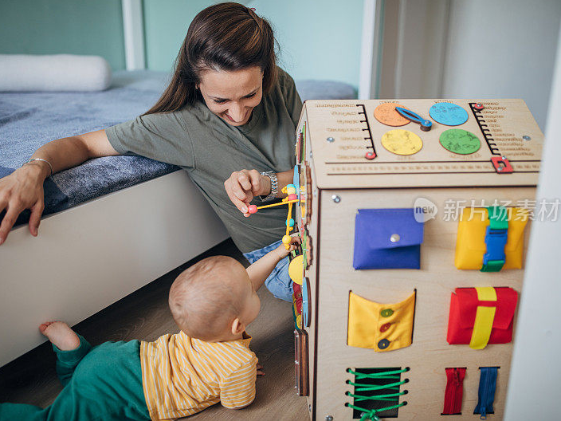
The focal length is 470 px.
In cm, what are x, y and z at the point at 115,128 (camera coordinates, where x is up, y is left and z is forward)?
(20, 40, 111)

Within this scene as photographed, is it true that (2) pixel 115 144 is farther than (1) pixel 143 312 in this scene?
No

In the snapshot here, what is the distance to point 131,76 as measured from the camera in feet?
7.67

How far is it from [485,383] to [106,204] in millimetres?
872

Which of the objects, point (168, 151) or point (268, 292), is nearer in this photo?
point (168, 151)

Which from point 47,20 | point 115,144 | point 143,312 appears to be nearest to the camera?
point 115,144

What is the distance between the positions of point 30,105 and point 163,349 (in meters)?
1.17

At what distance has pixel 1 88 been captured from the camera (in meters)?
1.88

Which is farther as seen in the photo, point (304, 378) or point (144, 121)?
point (144, 121)

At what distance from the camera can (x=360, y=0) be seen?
219cm

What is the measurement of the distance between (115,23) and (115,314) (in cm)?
195

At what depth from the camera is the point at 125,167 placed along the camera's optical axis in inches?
43.6

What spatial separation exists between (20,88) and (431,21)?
1.79m

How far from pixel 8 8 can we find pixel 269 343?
1.97 metres

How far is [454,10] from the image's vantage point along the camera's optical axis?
81.5 inches

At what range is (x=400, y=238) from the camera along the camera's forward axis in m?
0.74

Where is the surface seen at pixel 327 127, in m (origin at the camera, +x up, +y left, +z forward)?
(0.14, -0.08, 0.81)

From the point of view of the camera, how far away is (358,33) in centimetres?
223

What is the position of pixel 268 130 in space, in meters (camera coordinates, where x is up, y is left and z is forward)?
(0.21, 0.03, 1.21)

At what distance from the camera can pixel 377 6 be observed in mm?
1677

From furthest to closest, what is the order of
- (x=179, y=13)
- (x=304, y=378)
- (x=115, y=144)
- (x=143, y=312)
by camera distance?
(x=179, y=13)
(x=143, y=312)
(x=115, y=144)
(x=304, y=378)

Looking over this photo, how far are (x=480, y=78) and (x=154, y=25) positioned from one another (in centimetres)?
183

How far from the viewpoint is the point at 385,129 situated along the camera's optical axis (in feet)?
2.69
